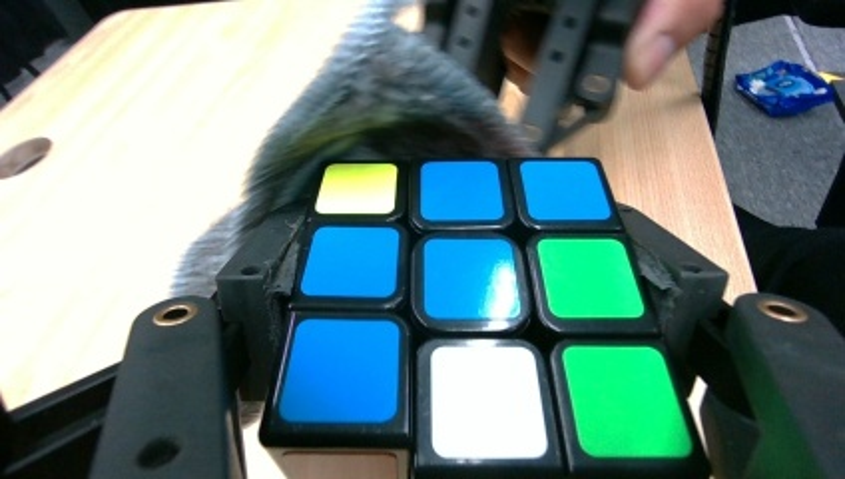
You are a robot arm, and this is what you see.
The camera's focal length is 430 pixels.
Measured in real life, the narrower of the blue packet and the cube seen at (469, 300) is the cube.
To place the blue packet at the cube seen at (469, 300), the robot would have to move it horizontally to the left in the image.
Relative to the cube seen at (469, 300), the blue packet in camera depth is farther.
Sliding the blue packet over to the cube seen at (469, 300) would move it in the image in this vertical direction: down.
